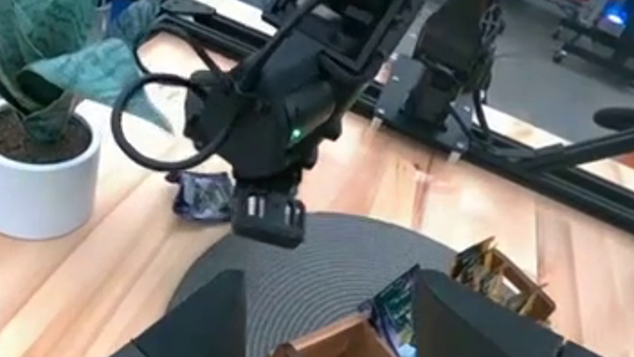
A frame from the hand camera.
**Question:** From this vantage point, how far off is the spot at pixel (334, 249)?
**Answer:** Around 54.9 centimetres.

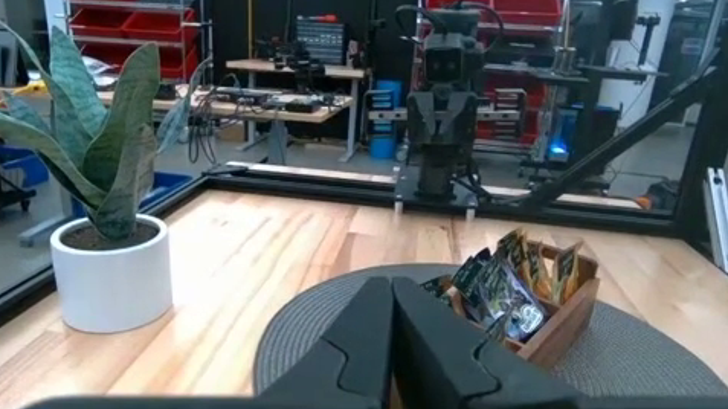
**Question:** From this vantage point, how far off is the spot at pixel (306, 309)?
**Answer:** Around 46.5 centimetres.

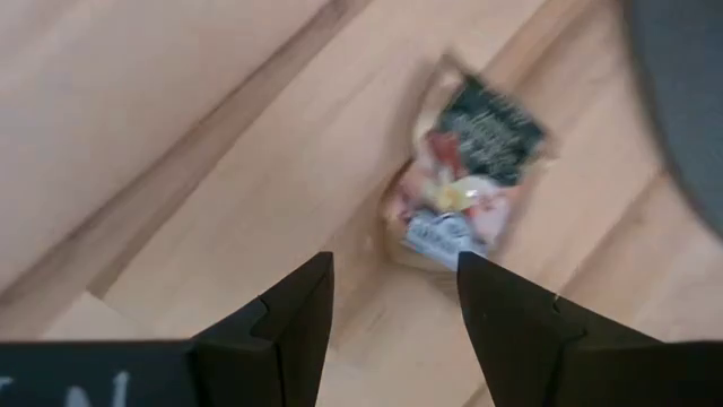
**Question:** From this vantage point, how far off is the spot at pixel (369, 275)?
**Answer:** Around 13.6 centimetres.

